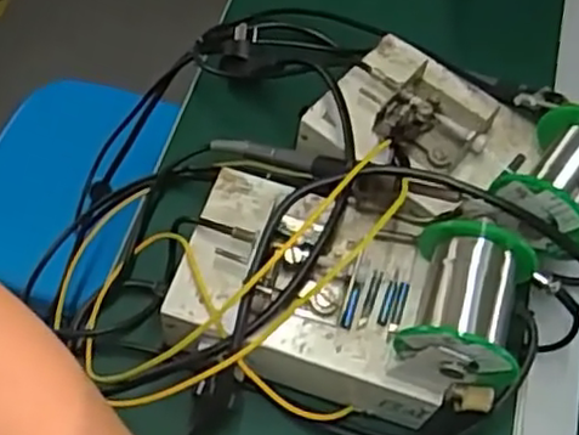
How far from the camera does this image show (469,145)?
1.764 feet

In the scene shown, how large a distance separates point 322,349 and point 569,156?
7.89 inches

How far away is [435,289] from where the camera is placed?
0.45 meters

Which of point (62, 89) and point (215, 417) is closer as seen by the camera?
point (215, 417)

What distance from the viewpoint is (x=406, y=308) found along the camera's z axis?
491mm

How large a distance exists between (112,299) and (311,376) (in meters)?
0.16

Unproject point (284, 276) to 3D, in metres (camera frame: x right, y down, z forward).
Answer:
(-0.003, 0.037, 0.486)

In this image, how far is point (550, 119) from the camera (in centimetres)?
51.5

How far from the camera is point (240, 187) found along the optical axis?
1.713ft

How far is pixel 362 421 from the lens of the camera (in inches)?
20.40

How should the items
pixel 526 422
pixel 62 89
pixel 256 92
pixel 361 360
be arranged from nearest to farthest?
1. pixel 361 360
2. pixel 526 422
3. pixel 256 92
4. pixel 62 89

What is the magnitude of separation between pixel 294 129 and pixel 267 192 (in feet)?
0.32

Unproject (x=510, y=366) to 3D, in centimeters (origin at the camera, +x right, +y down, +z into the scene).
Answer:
(11.9, 8.0, 42.2)

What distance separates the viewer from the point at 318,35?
0.66 meters

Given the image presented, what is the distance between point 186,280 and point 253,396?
93mm

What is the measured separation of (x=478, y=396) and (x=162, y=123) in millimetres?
611

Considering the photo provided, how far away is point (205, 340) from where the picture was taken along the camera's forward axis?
48.0cm

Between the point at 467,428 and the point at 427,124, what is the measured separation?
0.21 metres

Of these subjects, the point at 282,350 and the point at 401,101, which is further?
the point at 401,101

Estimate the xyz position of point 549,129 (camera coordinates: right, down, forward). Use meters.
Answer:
(0.175, -0.059, 0.517)

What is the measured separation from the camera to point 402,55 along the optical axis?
1.939 feet

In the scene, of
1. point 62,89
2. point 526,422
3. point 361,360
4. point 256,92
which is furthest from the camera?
point 62,89

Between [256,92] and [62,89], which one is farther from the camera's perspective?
[62,89]
